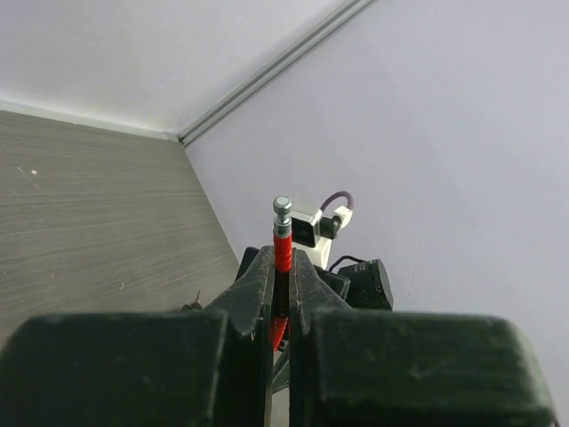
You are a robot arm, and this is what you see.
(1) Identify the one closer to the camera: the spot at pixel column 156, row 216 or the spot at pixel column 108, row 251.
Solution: The spot at pixel column 108, row 251
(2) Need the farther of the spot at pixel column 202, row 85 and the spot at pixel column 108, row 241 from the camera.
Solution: The spot at pixel column 202, row 85
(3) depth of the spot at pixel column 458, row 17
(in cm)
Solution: ~68.3 cm
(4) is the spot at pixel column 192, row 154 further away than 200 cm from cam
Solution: Nope
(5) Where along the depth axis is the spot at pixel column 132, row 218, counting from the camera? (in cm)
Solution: ~62.5 cm
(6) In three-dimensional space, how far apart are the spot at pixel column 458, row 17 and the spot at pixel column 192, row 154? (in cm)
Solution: ~68.1 cm
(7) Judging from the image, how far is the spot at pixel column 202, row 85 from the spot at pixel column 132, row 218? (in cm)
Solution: ~33.5 cm
